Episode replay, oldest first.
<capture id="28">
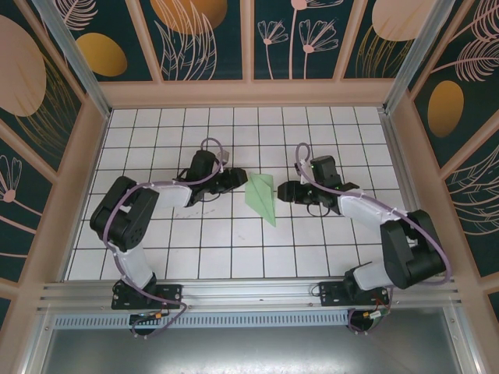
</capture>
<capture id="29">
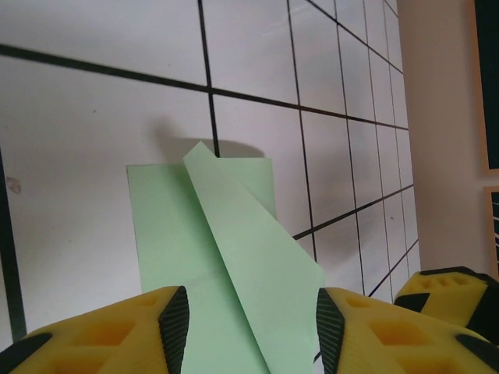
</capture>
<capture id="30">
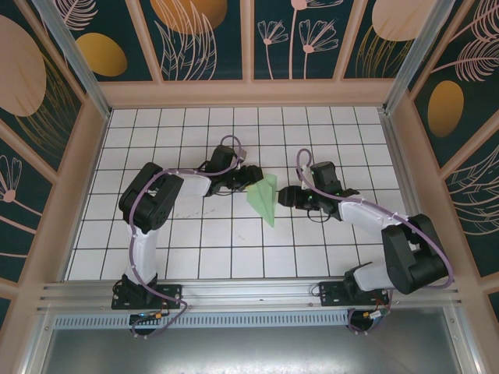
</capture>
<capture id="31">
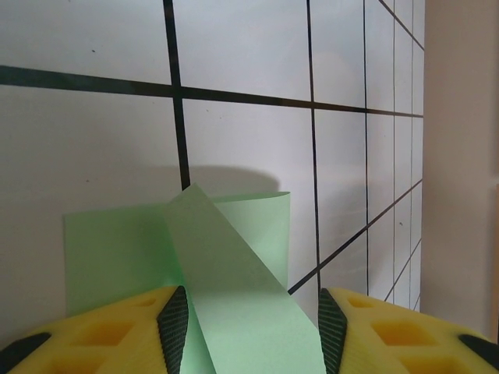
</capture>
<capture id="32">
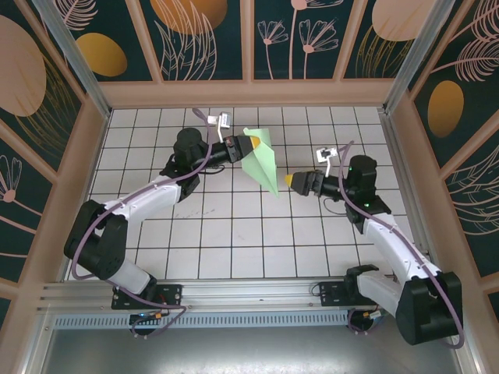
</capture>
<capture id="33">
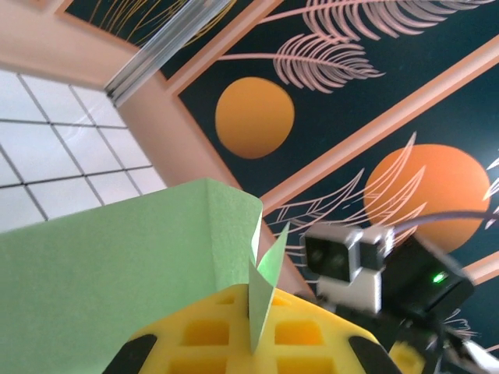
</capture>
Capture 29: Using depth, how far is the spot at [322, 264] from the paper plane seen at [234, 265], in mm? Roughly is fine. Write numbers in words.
One hundred twenty-eight millimetres.
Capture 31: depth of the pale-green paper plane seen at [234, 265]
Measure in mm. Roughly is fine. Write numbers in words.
Ninety-two millimetres.
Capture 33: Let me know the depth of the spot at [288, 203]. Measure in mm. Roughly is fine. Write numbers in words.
Six hundred ninety-five millimetres.
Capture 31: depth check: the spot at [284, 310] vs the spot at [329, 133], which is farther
The spot at [329, 133].
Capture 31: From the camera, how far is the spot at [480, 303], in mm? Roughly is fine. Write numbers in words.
Five hundred fifty-three millimetres.
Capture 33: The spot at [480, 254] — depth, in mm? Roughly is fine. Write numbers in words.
Six hundred eight millimetres.
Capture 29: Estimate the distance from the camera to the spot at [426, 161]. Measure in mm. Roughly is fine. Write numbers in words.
Six hundred six millimetres.
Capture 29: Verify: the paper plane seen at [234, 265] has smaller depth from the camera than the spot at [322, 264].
Yes.
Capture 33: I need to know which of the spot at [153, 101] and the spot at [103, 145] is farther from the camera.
The spot at [153, 101].
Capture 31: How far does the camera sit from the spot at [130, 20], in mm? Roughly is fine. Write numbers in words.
Eighty-seven millimetres.
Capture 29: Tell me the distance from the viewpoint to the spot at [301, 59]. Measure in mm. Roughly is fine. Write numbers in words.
Two hundred fifty-six millimetres.
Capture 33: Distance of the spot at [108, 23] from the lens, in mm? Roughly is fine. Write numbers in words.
Five hundred sixty-two millimetres.
